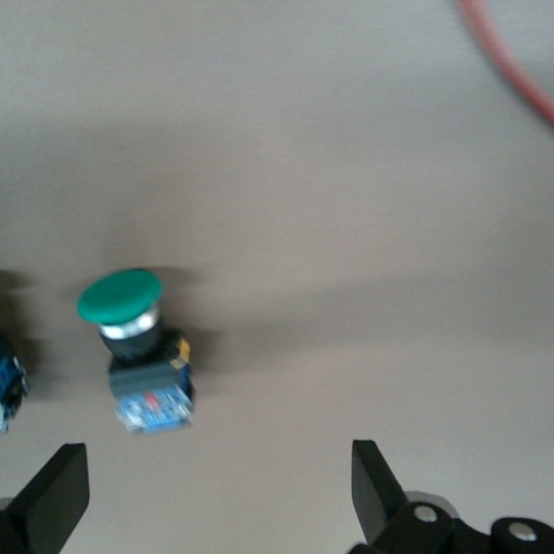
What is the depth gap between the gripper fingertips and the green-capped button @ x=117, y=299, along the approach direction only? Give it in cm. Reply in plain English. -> Along where the gripper points, the separation between its tips and the green-capped button @ x=117, y=299 is 4.0 centimeters.
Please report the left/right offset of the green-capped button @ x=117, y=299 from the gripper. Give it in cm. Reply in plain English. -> The side-to-side move that centers the gripper on the green-capped button @ x=117, y=299 is 5.0 centimeters to the left.
